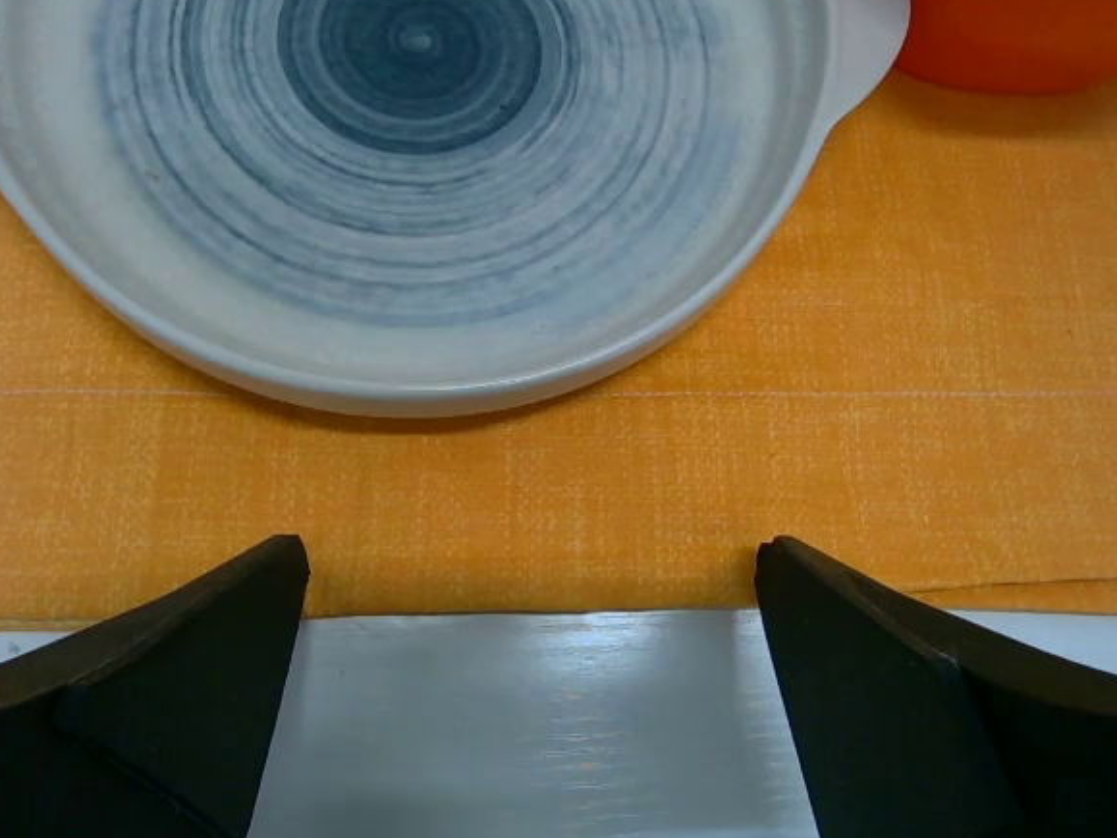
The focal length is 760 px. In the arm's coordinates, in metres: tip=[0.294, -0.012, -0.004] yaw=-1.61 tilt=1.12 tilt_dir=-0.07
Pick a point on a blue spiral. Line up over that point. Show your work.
Blue spiral: at (394, 147)
Spot straight below the gripper: (528, 561)
Gap right in the picture ≈ -0.031 m
Gap up in the picture ≈ 0.090 m
Picture right, in the arm's axes = (cos(yaw), sin(yaw)) = (cos(-1.61), sin(-1.61)) = (-0.039, -0.999)
Picture up, in the arm's axes = (-sin(yaw), cos(yaw)) = (0.999, -0.039)
Move = gap right × picture right + gap up × picture up = -0.031 × (-0.039, -0.999) + 0.090 × (0.999, -0.039) = (0.091, 0.027) m
New position = tip + move = (0.294, -0.012) + (0.091, 0.027) = (0.385, 0.015) m
Length of the move = √(0.091² + 0.027²) = 0.095 m
Lined up already (within 0.02 m)? 0.095 ≥ 0.02, so no
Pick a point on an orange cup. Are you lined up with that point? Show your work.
Orange cup: at (1023, 29)
Spot straight below the gripper: (528, 561)
Gap right in the picture ≈ 0.113 m
Gap up in the picture ≈ 0.120 m
Picture right, in the arm's axes = (cos(yaw), sin(yaw)) = (cos(-1.61), sin(-1.61)) = (-0.039, -0.999)
Picture up, in the arm's axes = (-sin(yaw), cos(yaw)) = (0.999, -0.039)
Move = gap right × picture right + gap up × picture up = 0.113 × (-0.039, -0.999) + 0.120 × (0.999, -0.039) = (0.115, -0.118) m
New position = tip + move = (0.294, -0.012) + (0.115, -0.118) = (0.409, -0.130) m
Length of the move = √(0.115² + (-0.118)²) = 0.165 m
Lined up (within 0.02 m)? 0.165 ≥ 0.02, so no
